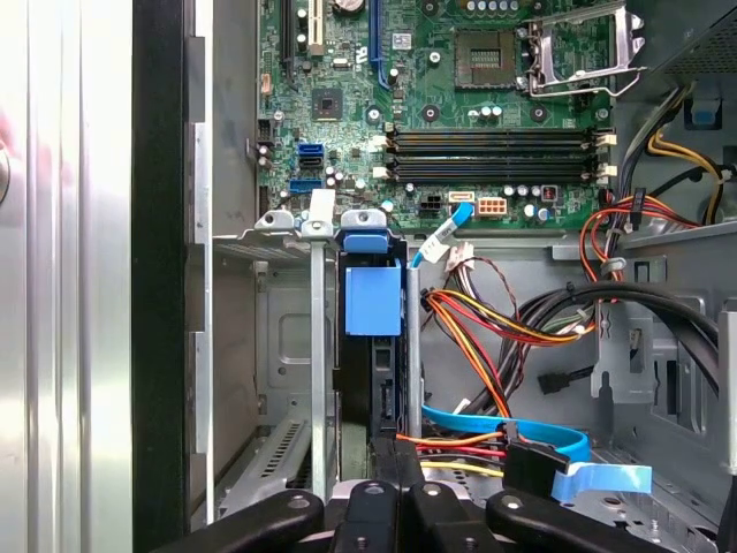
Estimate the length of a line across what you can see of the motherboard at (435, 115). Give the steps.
Physical size ≈ 24.1 cm
Edge pixels: (259, 115), (609, 115)
Size in the image = 609 − 259 = 350 px
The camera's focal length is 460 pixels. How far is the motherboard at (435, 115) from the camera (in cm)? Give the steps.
Depth = focal length × physical size / size in the image = 460 × 24.1 / 350 = 31.7 cm
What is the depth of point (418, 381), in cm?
18.4
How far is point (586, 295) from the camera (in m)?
0.268
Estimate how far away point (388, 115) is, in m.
0.314
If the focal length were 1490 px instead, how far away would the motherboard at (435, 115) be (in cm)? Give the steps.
Depth = focal length × physical size / size in the image = 1490 × 24.1 / 350 = 102.6 cm
